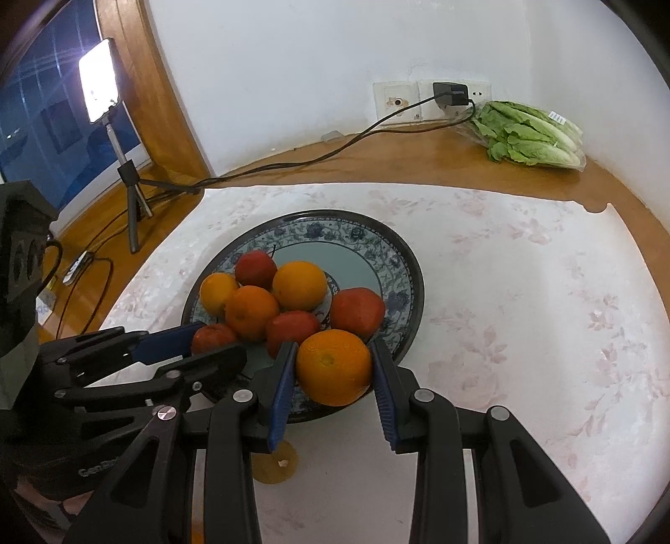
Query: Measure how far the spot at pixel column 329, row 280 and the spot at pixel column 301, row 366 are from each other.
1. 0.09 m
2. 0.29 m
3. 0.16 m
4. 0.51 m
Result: 1
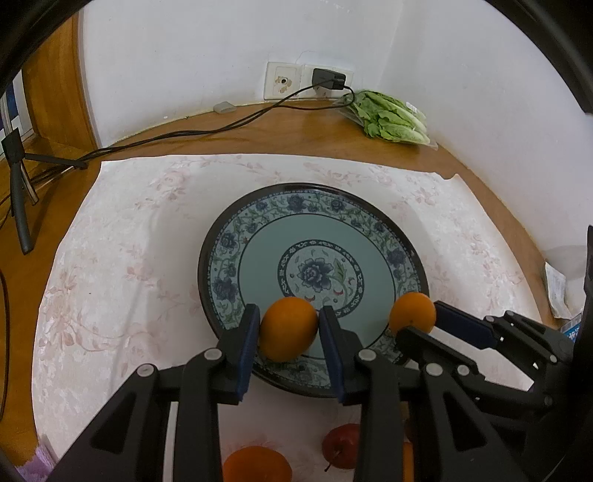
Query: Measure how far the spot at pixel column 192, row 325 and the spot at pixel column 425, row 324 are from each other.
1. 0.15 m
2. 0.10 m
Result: 1
